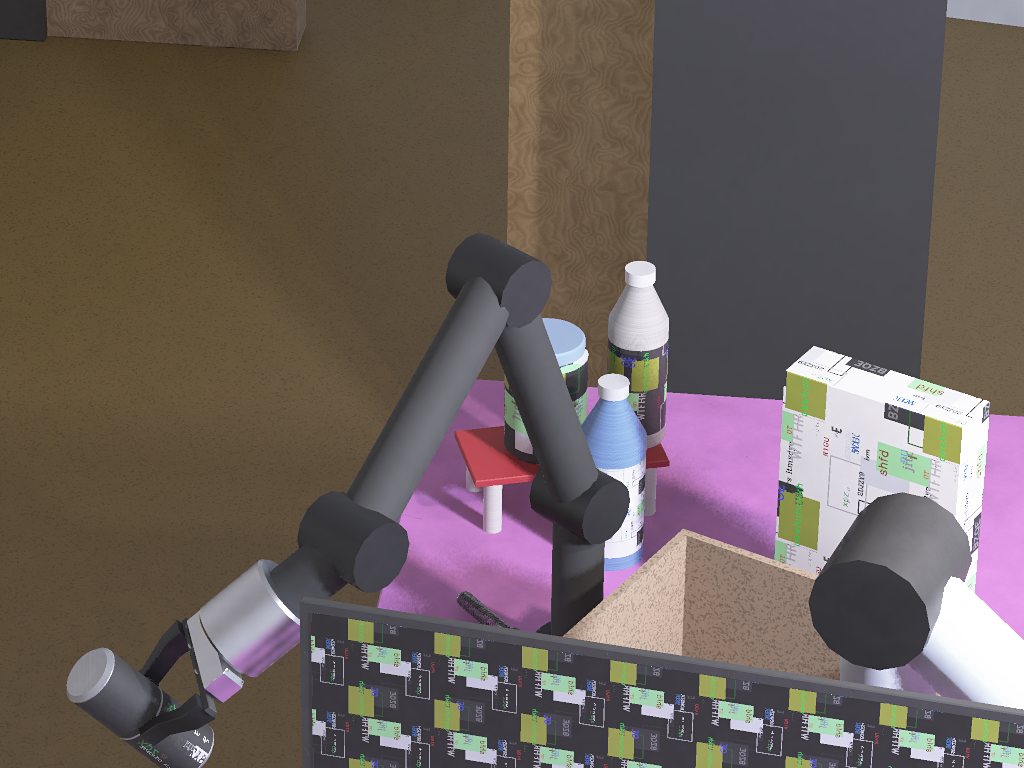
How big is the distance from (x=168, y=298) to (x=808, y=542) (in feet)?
7.831

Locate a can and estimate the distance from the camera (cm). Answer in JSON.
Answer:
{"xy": [133, 708], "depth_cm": 341.7}

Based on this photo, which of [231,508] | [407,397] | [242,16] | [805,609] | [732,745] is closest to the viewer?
[732,745]

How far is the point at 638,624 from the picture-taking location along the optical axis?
373.4 centimetres

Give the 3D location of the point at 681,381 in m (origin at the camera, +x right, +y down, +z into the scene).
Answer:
(0.204, -0.003, 4.949)

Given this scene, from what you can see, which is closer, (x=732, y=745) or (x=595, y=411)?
(x=732, y=745)

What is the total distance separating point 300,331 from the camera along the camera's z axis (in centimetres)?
598.6

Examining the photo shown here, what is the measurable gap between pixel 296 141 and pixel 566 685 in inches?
135.69

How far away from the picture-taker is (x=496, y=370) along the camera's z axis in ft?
19.349

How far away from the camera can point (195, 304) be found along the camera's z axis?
6051 millimetres

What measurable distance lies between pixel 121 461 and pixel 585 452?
6.694 ft

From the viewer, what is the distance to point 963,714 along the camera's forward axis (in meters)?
3.052

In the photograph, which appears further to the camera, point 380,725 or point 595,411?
point 595,411

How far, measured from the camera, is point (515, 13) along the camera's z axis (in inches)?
201.31

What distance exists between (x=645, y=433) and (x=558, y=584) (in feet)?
0.772

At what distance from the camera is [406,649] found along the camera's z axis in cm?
315.3

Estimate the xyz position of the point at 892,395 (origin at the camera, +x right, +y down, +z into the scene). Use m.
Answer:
(0.343, 0.010, 3.717)

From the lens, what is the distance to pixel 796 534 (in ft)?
12.565
